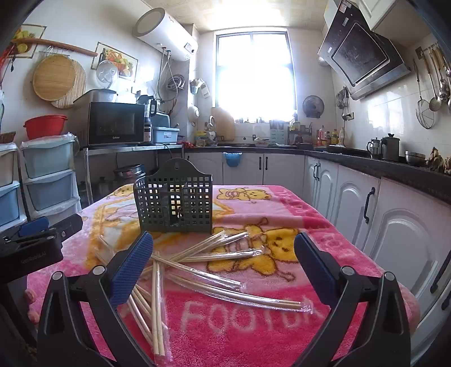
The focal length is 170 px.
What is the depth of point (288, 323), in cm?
14.4
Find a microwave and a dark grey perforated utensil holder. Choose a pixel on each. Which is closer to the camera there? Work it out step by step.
Microwave: pixel (99, 122), depth: about 76.5 cm
Dark grey perforated utensil holder: pixel (172, 199), depth: about 36.8 cm
Compare the depths: 36.8 < 76.5
Answer: dark grey perforated utensil holder
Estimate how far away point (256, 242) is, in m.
0.338
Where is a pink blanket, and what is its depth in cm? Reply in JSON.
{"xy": [210, 331], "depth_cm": 14.0}
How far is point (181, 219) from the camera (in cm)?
37.3
